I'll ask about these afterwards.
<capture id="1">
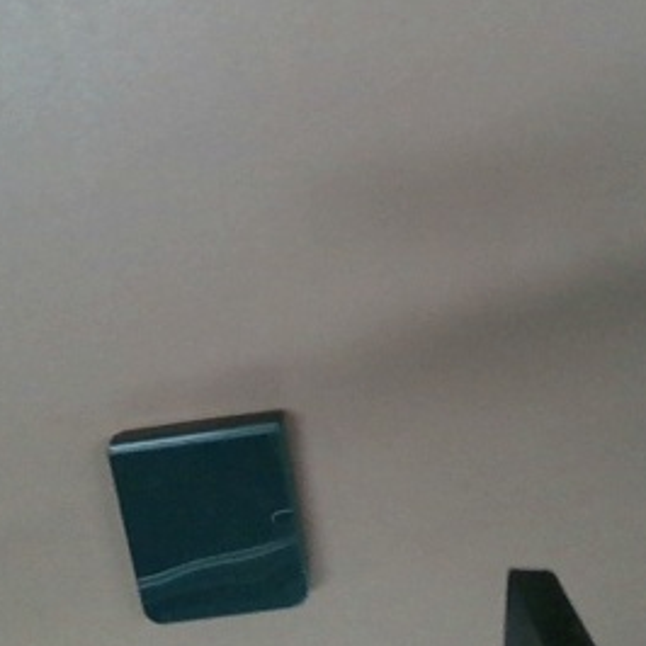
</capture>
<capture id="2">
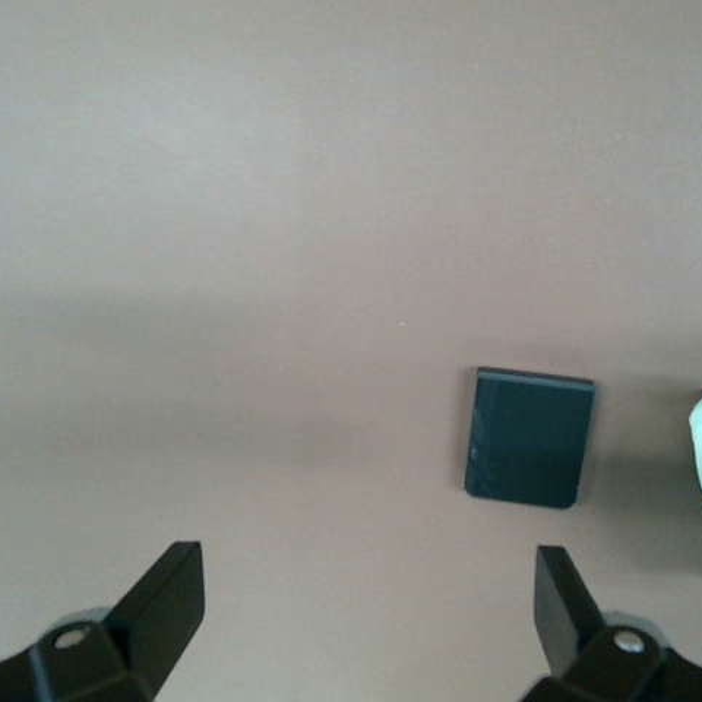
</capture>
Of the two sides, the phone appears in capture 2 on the right.
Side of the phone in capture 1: left.
